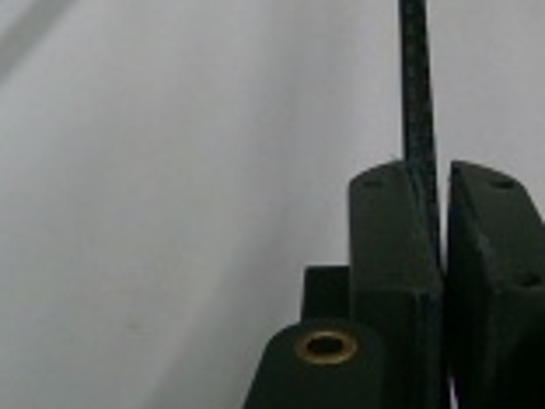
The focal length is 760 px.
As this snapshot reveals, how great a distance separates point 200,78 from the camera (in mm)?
195

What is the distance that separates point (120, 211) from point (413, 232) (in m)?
0.101

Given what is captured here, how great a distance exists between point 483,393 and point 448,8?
0.155 meters

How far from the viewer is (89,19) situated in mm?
205

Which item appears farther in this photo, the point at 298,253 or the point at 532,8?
the point at 532,8

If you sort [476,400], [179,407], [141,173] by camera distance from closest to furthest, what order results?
[476,400] → [179,407] → [141,173]

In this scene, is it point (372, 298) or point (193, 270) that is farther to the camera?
point (193, 270)

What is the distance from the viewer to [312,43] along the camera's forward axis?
0.201m

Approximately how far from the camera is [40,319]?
162 mm

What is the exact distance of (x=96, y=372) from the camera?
6.13 inches

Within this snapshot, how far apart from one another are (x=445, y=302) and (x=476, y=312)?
0.045 feet

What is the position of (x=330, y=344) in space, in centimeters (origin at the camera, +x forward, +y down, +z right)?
(7.3, 1.3, 0.6)

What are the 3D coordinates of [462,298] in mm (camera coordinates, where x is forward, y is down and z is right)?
(85, 11, 22)

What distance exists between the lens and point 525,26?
20.6 centimetres

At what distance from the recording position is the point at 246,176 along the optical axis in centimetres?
17.9

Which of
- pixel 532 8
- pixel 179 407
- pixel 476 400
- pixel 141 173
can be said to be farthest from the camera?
pixel 532 8

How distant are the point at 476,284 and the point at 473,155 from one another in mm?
109

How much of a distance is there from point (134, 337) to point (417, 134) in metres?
0.077

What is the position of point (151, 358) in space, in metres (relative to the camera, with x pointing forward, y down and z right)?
(0.157, 0.031, -0.024)

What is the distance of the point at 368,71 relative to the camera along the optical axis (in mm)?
197

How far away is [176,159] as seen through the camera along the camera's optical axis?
0.182 m
